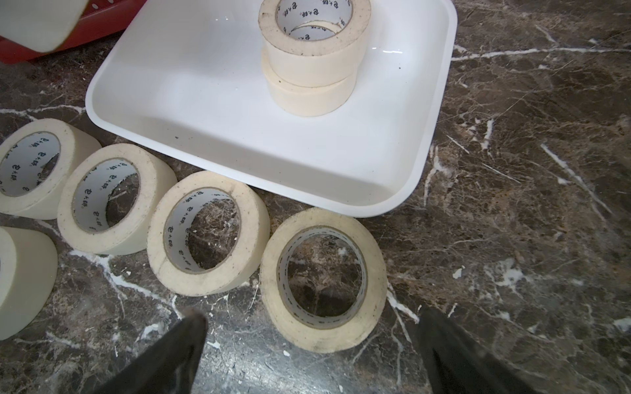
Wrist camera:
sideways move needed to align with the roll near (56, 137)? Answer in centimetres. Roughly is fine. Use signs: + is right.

-32

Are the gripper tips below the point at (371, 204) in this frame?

yes

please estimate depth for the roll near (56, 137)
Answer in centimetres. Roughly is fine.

27

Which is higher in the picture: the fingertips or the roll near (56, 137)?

the roll near (56, 137)

